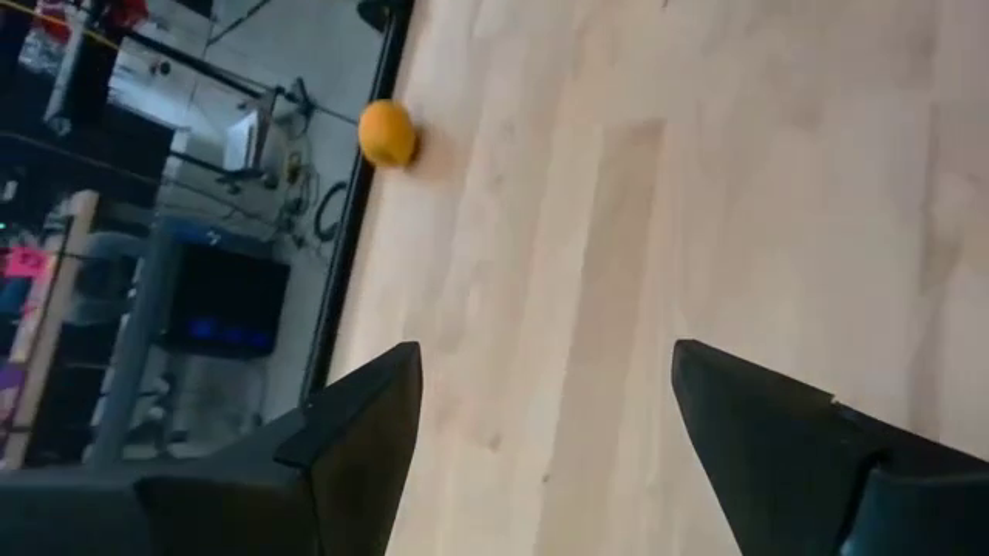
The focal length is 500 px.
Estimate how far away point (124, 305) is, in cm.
242.9
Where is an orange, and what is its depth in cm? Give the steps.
Pixel: (387, 132)
Edges: (387, 101), (387, 166)
Apparent span = 166 − 101 = 65 px
Physical span ≈ 6.5 cm
Depth = focal length × physical span / apparent span = 500 × 6.5 / 65 = 50.0 cm
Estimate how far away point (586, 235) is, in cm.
36.4
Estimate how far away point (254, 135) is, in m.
2.948
